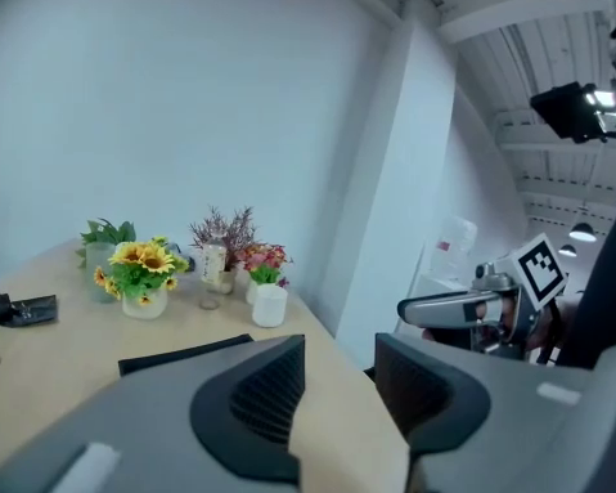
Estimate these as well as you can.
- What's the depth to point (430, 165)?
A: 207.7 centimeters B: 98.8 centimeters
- B
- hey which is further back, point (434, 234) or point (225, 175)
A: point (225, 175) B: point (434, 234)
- B
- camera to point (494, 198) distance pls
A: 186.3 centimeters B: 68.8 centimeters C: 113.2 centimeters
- A
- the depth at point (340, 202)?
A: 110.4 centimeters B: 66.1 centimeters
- A
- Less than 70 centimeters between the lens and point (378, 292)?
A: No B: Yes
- A
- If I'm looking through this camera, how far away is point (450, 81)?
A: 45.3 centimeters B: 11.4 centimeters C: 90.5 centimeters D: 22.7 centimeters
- C
